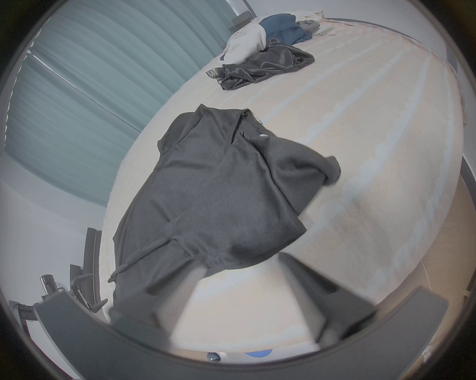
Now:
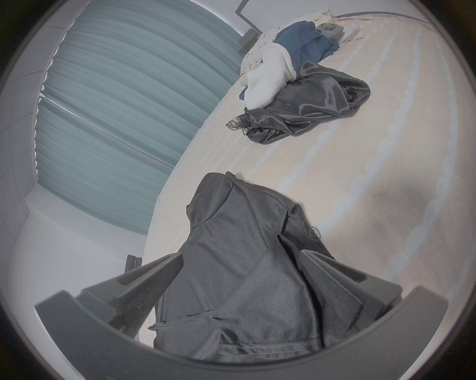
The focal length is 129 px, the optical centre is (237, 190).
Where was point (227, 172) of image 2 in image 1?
[201, 104]
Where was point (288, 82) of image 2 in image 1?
[259, 51]
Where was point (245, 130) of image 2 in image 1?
[220, 80]
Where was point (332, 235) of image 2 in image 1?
[270, 121]
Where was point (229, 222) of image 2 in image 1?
[197, 137]
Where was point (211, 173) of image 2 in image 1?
[184, 113]
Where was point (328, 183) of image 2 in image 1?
[270, 100]
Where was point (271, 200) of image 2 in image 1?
[231, 112]
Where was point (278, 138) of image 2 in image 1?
[243, 85]
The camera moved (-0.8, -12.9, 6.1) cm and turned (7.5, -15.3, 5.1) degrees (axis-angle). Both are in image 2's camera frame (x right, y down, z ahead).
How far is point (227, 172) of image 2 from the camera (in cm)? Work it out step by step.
Match in image 1: (201, 104)
Lens distortion: too large to triangulate
Depth by eye ≈ 25.6 cm
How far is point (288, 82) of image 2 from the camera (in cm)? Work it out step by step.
Match in image 1: (259, 51)
Lens distortion: too large to triangulate
Depth by eye ≈ 19.4 cm
